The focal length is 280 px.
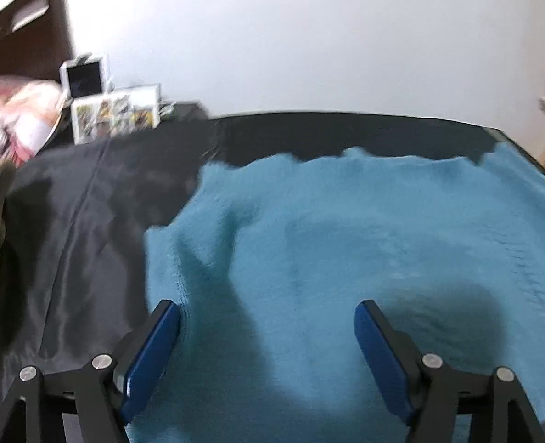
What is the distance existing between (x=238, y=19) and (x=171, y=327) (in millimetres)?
851

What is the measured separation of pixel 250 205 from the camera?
0.657 ft

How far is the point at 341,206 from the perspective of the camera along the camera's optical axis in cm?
20.5

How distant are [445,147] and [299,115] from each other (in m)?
0.227

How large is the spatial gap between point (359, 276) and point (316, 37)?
2.527 feet

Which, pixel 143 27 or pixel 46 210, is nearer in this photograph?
pixel 46 210

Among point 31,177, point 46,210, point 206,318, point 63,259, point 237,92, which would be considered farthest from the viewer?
point 237,92

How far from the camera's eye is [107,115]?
0.635 m

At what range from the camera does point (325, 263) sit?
17.4cm

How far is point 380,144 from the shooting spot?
34.1cm

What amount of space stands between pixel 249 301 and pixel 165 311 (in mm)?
63

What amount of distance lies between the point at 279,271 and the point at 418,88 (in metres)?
0.855

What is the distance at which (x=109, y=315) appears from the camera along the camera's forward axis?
16.9cm

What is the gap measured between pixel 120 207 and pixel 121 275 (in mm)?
82

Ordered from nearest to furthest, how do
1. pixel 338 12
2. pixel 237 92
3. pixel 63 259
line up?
pixel 63 259, pixel 338 12, pixel 237 92

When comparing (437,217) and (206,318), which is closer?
(206,318)

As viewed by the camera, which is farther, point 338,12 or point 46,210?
point 338,12

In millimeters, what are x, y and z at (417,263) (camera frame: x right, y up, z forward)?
(98, -28, 171)

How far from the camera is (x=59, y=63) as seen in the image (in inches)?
28.03

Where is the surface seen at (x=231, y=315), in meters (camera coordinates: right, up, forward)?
(-0.023, -0.052, 0.150)

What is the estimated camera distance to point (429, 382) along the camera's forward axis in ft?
0.206

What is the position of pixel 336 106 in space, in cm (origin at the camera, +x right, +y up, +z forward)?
(20.5, 36.7, 83.5)

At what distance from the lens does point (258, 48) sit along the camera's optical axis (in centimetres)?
73.1
